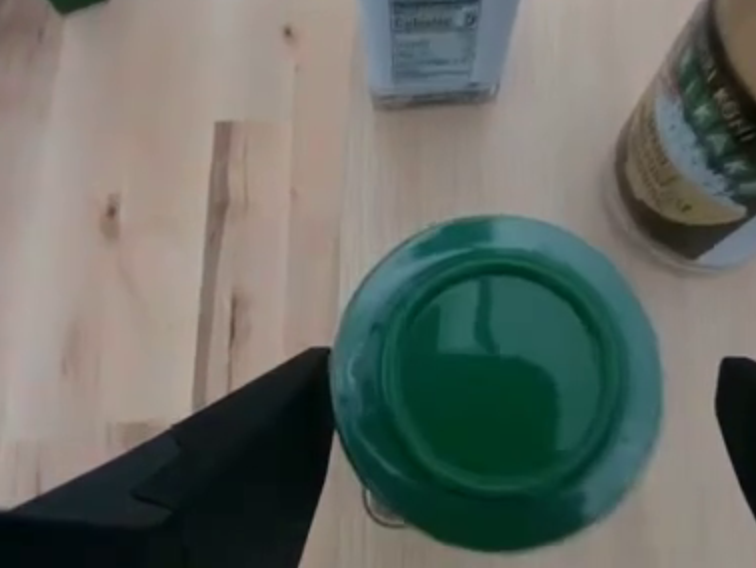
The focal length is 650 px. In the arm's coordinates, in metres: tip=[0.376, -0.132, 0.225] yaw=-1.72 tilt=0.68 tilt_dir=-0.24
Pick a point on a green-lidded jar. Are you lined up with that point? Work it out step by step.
Green-lidded jar: at (493, 381)
Where the gripper would land if lowered vertically: (532, 381)
Error right in the picture ~ -0.009 m
Error up in the picture ~ -0.003 m
Picture right, in the arm's axes = (cos(yaw), sin(yaw)) = (cos(-1.72), sin(-1.72)) = (-0.149, -0.989)
Picture up, in the arm's axes = (-sin(yaw), cos(yaw)) = (0.989, -0.149)
Move = error right * picture right + error up * picture up = -0.009 * (-0.149, -0.989) + (-0.003) * (0.989, -0.149) = (-0.002, 0.009) m
Goal = tip + move = (0.376, -0.132) + (-0.002, 0.009) = (0.374, -0.123) m
Distance to move = sqrt((-0.002)**2 + 0.009**2) = 0.009 m
Lined up (within 0.02 m)? 0.009 < 0.02, so yes
